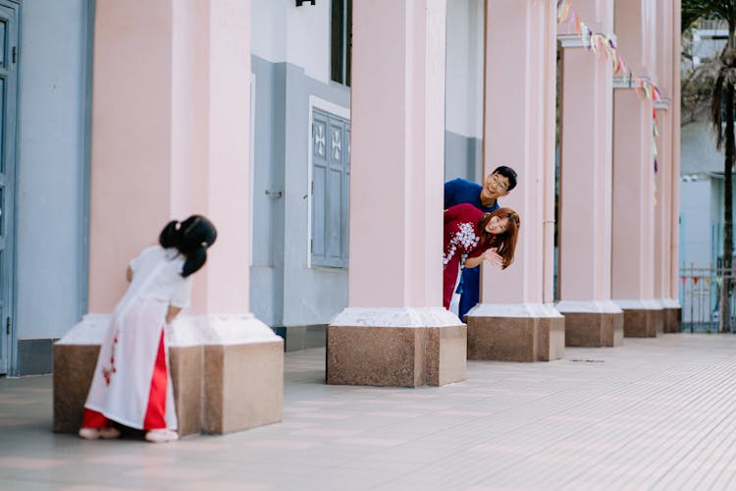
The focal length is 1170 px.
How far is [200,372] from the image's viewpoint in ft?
19.4

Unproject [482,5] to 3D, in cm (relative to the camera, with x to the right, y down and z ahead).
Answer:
(186, -390, 1897)

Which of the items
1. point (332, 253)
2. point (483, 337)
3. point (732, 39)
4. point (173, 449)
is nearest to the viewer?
point (173, 449)

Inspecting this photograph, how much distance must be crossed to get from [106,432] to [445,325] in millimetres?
3548

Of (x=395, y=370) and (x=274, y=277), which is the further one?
(x=274, y=277)

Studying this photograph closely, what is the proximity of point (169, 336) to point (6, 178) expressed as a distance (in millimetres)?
3791

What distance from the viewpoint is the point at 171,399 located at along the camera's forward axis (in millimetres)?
5703

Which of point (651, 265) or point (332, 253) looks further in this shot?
point (651, 265)

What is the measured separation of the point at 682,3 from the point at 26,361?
62.2 feet

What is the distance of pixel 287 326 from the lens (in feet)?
42.3

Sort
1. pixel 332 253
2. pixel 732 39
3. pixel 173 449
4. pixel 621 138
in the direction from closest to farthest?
pixel 173 449
pixel 332 253
pixel 621 138
pixel 732 39

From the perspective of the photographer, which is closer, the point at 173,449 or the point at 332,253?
the point at 173,449

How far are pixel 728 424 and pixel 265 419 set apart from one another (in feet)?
8.89

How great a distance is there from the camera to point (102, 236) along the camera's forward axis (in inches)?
240

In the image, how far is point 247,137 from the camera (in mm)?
6453

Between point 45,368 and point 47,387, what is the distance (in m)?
1.15

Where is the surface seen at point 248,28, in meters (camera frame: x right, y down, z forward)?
(-0.66, -1.20, 6.46)

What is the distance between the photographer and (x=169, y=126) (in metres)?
5.98

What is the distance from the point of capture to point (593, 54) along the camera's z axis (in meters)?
14.8

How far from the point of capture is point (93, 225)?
241 inches

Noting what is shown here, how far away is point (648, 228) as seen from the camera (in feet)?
62.6

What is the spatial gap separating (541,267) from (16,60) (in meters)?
5.77

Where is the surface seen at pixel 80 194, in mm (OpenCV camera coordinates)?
(-2404, -423, 9773)
